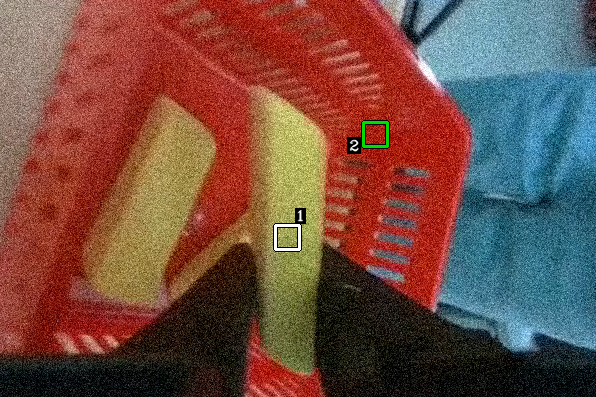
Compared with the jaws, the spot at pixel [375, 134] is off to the right.
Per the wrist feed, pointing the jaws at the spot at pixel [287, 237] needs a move up.
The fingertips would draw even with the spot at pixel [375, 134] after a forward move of 9.2 cm.
